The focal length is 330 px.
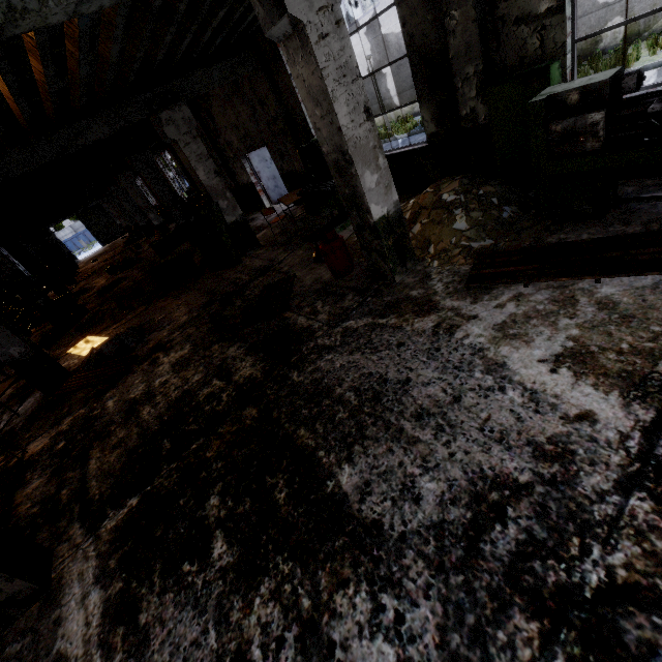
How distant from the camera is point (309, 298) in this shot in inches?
237

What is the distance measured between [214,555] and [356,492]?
1.38 metres

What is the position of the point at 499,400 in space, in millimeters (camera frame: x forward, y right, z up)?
(2932, 1489, -618)

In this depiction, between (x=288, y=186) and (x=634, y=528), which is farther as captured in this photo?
(x=288, y=186)

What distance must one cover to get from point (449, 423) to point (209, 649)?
8.16ft

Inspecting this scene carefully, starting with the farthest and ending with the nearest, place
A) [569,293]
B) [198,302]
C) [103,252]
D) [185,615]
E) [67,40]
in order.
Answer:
[103,252] > [198,302] > [67,40] > [569,293] > [185,615]

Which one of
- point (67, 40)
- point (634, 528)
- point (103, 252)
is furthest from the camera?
point (103, 252)

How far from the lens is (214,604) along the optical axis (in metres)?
2.59

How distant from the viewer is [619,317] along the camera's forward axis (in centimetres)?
308

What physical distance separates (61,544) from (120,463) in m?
0.99

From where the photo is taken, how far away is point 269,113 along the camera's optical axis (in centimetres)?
1015

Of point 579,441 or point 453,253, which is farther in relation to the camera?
point 453,253

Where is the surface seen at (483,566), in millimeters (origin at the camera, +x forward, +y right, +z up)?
(2100, 968, -1493)

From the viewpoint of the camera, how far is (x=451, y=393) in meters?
3.20

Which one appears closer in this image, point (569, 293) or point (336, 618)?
point (336, 618)

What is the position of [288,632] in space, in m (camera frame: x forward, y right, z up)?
(2.26, -0.29, -2.05)

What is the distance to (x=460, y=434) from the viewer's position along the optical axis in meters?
2.83

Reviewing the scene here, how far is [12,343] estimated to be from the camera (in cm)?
725

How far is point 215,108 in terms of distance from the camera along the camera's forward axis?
1226 cm

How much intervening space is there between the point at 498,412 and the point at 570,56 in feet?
17.2

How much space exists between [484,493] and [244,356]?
3971 mm

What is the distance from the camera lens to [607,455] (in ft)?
7.48

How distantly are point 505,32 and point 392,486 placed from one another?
645 cm
